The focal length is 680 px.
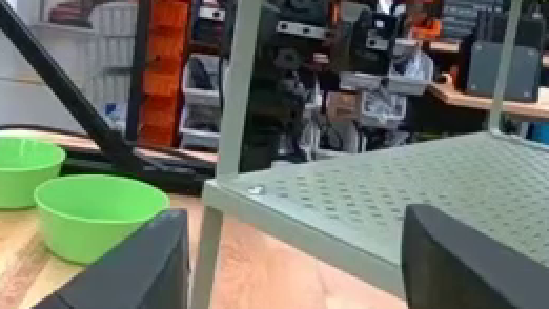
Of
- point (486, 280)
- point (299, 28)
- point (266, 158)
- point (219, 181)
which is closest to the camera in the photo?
point (486, 280)

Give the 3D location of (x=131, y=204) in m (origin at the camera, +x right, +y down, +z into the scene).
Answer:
(-0.139, 0.048, 0.652)

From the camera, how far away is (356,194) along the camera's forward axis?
1.206 ft

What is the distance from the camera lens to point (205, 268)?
0.376m

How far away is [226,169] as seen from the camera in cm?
36.3

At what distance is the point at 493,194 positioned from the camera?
0.417m

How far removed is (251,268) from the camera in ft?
2.086

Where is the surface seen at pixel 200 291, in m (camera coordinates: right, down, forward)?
(-0.042, 0.076, 0.384)

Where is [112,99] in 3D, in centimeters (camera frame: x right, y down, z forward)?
(-81.0, -27.3, 332.4)

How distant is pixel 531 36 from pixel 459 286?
2.931 meters

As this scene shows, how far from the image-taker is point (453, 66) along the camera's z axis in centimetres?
305.3

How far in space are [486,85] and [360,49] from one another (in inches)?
89.84

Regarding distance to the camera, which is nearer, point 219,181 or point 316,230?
point 316,230

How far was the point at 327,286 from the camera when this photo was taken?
24.45 inches

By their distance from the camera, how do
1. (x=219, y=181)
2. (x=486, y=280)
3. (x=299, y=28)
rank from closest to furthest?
(x=486, y=280)
(x=219, y=181)
(x=299, y=28)

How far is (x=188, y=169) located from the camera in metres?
0.826

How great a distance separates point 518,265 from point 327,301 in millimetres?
521

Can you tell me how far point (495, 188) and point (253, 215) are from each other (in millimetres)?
175

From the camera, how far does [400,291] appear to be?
0.281m

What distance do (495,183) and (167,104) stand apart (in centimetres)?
267.0

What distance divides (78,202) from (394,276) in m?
0.430

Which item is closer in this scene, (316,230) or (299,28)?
(316,230)
